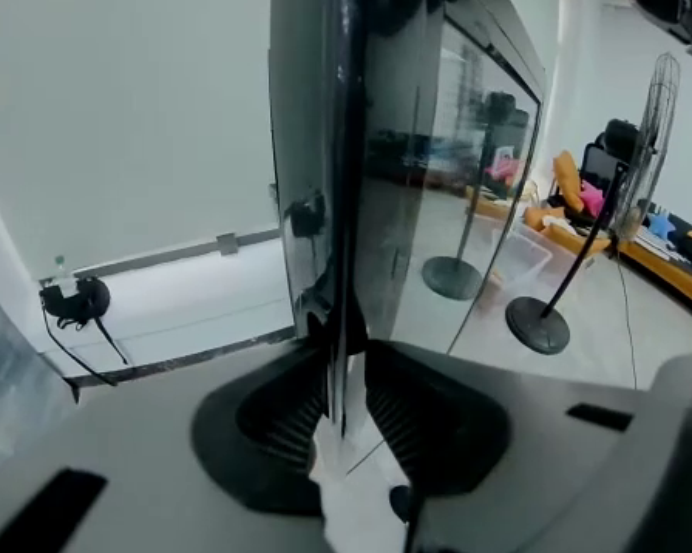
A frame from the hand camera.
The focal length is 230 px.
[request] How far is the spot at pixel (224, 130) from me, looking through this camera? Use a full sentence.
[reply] The spot at pixel (224, 130) appears at a camera distance of 614 mm.
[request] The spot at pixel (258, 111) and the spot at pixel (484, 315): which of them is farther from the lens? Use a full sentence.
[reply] Between the spot at pixel (484, 315) and the spot at pixel (258, 111), the one that lies farther from the camera is the spot at pixel (484, 315).
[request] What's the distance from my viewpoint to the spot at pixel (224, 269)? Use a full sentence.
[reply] The distance between the lens and the spot at pixel (224, 269) is 878 mm.
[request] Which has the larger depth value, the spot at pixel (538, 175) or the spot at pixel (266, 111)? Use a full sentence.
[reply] Of the two, the spot at pixel (538, 175) and the spot at pixel (266, 111), the farther is the spot at pixel (538, 175).
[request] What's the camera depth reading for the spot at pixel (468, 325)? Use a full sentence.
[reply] The camera sees the spot at pixel (468, 325) at a depth of 1145 mm.
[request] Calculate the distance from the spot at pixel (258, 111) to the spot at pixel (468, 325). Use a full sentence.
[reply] In the real scene, the spot at pixel (258, 111) and the spot at pixel (468, 325) are separated by 1340 mm, point to point.
